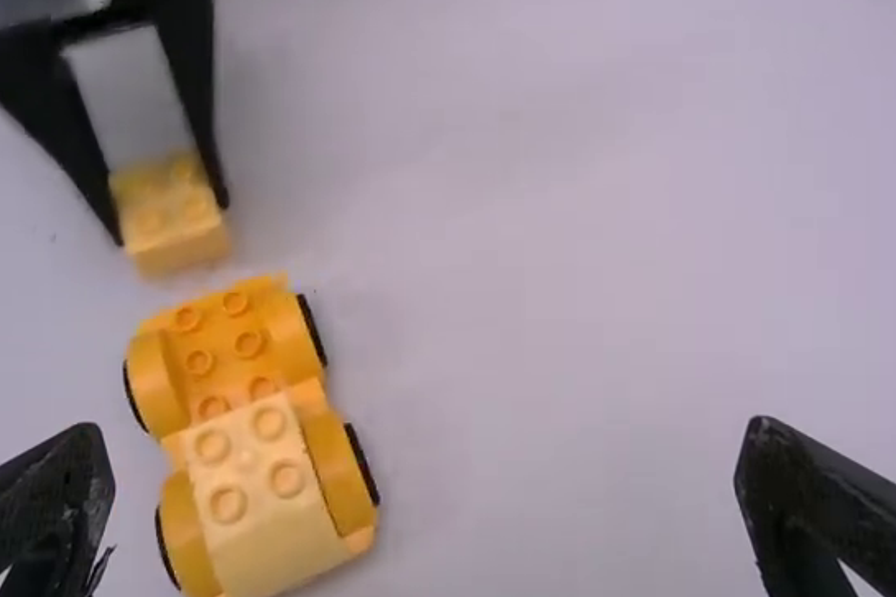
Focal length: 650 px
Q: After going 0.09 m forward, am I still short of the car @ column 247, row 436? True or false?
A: False
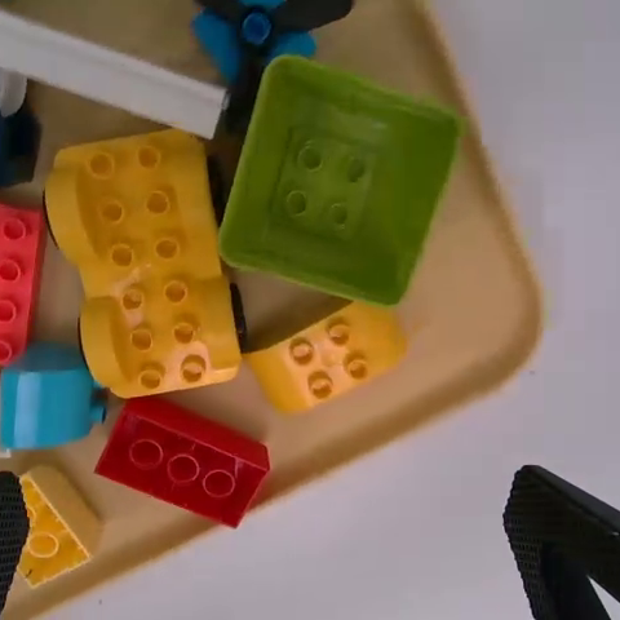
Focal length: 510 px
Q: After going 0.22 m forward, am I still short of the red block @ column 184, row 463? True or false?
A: False
